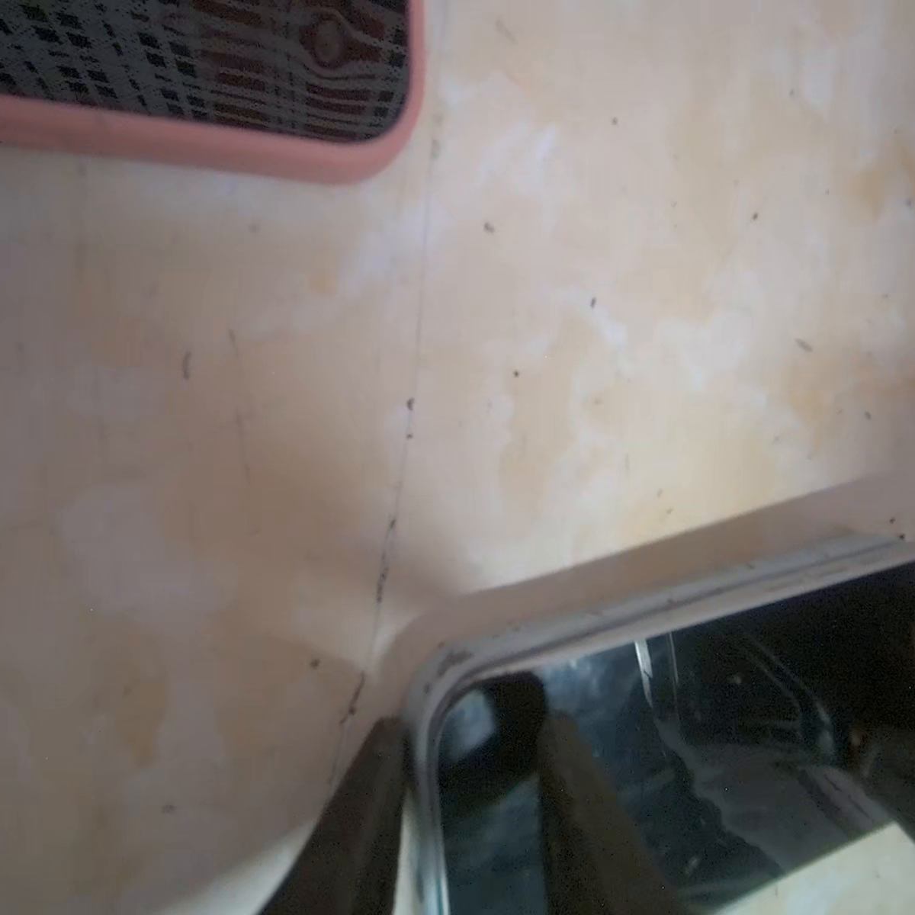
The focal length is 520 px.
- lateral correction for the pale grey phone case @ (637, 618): right
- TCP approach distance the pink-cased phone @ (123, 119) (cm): 1.5
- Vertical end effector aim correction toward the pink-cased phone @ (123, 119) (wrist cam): up
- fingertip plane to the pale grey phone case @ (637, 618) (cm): 2.4
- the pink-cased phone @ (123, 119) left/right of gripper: left
